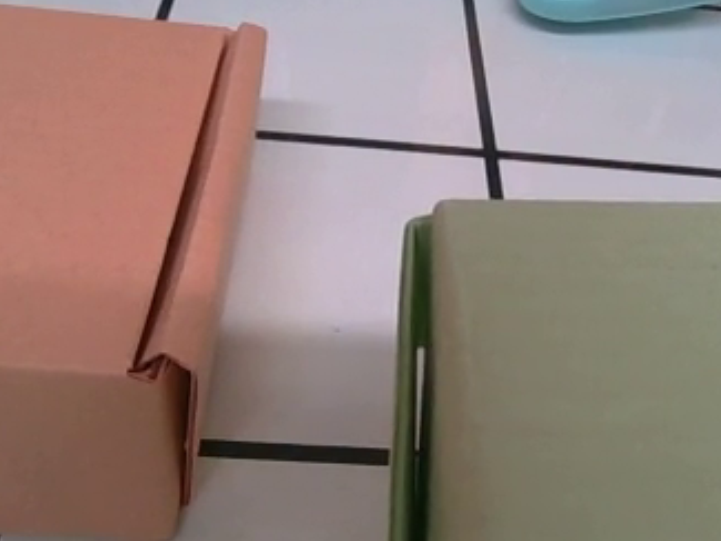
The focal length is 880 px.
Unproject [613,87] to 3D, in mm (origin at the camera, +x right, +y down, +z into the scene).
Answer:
(80, -58, 274)

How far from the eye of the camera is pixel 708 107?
0.271 metres

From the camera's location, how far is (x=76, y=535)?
15.6cm

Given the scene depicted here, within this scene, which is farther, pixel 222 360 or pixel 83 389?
pixel 222 360

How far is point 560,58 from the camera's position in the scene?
11.14 inches

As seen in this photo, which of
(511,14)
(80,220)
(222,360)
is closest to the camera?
(80,220)

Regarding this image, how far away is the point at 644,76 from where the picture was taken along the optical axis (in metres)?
0.280

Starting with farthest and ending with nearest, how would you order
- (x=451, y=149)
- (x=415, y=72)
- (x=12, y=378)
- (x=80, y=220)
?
(x=415, y=72) > (x=451, y=149) > (x=80, y=220) > (x=12, y=378)

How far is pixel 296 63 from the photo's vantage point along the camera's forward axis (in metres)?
0.267

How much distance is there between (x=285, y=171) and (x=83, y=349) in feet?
0.354

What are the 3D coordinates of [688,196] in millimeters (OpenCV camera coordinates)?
(91, -21, 239)

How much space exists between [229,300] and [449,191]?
0.068 m

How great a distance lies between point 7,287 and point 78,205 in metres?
0.021

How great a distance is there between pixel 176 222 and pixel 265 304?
0.046 m

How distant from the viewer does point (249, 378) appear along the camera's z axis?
18.4cm

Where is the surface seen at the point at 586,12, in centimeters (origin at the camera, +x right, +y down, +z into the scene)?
(7.7, -8.8, 29.6)

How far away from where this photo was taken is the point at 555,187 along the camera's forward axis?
23.6cm

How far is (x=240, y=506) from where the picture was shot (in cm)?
16.3

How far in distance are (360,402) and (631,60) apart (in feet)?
0.554

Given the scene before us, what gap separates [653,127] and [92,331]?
0.188 meters

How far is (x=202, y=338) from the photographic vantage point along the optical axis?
13.9 centimetres

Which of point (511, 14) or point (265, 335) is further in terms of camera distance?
point (511, 14)

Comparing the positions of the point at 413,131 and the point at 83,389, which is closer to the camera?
the point at 83,389
